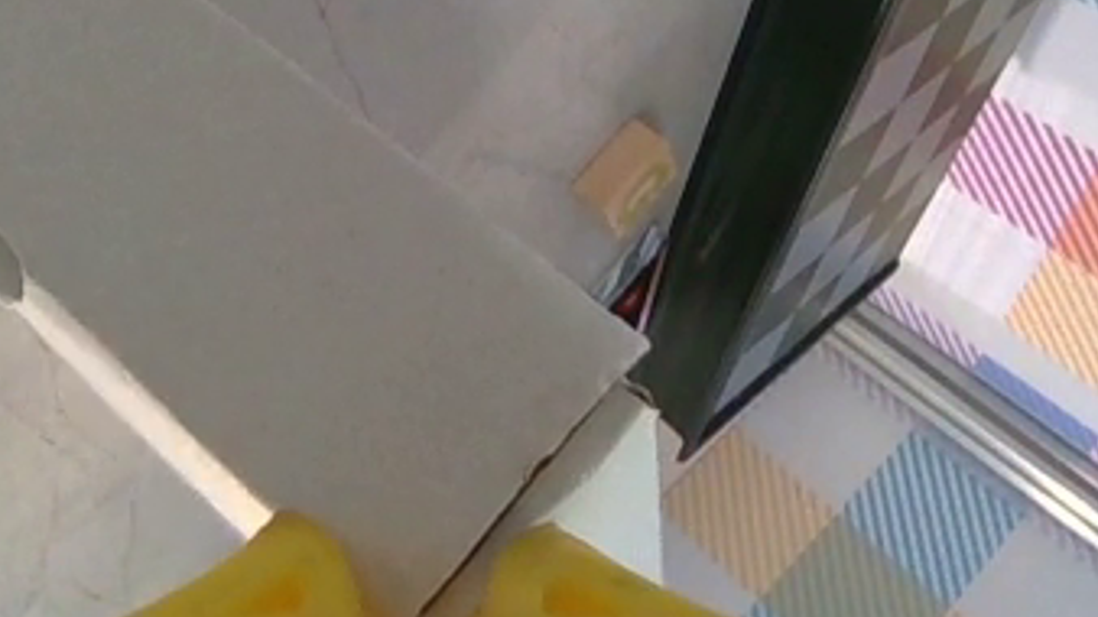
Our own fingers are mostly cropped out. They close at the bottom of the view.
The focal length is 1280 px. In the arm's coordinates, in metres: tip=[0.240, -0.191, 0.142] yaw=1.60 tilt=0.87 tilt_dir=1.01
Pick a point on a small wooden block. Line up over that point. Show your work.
Small wooden block: at (628, 173)
Where the gripper would land: (237, 425)
Gap right in the image ≈ 0.192 m
Gap up in the image ≈ -0.223 m, ignoring height (the point only appears above the landing spot because of the viewpoint)
Image right, in the arm's axes = (cos(yaw), sin(yaw)) = (cos(1.60), sin(1.60)) = (-0.029, 1.000)
Image up, in the arm's axes = (-sin(yaw), cos(yaw)) = (-1.000, -0.029)
Move = gap right × image right + gap up × image up = 0.192 × (-0.029, 1.000) + (-0.223) × (-1.000, -0.029) = (0.217, 0.198) m
Target = tip + move = (0.240, -0.191) + (0.217, 0.198) = (0.457, 0.007) m
Length of the move = √(0.217² + 0.198²) = 0.294 m
Lined up already (within 0.02 m)? 0.294 ≥ 0.02, so no
